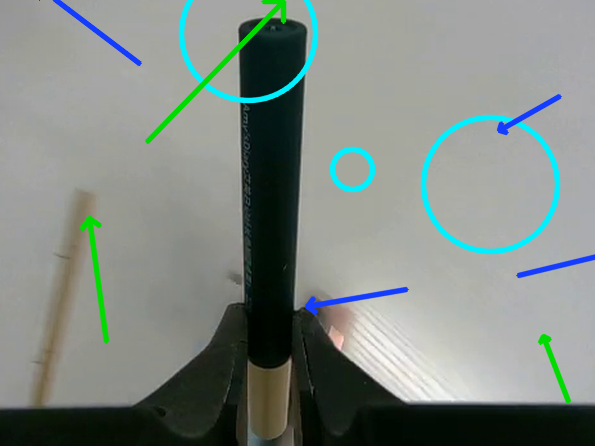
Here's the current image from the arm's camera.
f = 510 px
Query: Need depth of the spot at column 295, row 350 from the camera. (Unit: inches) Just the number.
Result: 4
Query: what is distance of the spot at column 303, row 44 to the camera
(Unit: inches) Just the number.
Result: 4
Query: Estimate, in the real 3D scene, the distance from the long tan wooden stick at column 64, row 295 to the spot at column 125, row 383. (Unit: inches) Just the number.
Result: 3
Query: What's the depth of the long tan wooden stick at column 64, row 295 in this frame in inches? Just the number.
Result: 13
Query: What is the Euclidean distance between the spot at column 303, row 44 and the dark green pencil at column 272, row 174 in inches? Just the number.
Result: 1
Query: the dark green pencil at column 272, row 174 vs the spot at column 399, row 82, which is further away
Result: spot at column 399, row 82
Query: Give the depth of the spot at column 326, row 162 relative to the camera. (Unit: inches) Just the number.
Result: 14
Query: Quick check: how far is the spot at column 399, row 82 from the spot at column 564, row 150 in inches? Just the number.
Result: 5
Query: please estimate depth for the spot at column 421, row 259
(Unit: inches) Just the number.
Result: 13
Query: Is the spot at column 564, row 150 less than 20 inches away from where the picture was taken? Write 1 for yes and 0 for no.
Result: 1
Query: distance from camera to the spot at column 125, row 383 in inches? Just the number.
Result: 13
